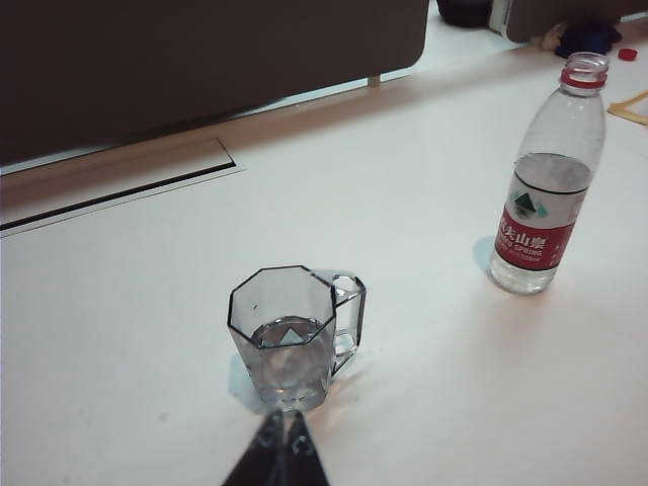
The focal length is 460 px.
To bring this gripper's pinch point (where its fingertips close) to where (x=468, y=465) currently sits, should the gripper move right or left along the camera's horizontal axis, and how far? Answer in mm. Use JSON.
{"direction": "right", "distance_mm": 110}

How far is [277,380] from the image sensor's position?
33.4 centimetres

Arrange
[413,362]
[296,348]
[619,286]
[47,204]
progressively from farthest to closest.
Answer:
1. [47,204]
2. [619,286]
3. [413,362]
4. [296,348]

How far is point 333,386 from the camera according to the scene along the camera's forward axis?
0.396 metres

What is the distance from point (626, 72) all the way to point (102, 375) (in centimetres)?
99.9

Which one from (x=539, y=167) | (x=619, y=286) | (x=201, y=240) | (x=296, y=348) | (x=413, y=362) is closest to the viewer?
(x=296, y=348)

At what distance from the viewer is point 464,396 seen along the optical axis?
38.6cm

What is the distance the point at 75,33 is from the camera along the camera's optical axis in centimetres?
58.0

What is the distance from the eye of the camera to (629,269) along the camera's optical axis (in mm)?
491

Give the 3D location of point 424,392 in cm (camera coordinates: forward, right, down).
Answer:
(39.0, 7.8, 12.5)

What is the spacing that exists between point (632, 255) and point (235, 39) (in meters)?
0.590

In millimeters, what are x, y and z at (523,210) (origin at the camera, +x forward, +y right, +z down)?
(409, 170, -30)

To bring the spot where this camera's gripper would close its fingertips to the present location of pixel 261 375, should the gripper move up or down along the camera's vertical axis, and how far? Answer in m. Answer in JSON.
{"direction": "down", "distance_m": 0.057}

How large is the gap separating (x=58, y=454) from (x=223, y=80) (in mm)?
544

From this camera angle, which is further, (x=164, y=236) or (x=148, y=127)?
(x=148, y=127)

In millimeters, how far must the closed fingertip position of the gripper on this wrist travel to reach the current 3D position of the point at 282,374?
241

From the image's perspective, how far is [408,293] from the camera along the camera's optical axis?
47.4 centimetres

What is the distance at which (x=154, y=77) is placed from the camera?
0.659 m

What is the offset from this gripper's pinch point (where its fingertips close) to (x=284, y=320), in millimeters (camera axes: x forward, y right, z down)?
(299, -32, 27)

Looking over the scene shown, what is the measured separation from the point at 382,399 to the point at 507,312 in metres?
0.159

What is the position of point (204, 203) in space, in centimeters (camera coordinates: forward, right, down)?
(60.0, -16.8, -5.4)

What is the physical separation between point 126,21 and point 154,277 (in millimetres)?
347

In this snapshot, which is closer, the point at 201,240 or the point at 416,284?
the point at 416,284

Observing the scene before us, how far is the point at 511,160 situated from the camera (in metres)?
0.656

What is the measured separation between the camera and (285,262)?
51.3cm

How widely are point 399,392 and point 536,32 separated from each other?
2.889 feet
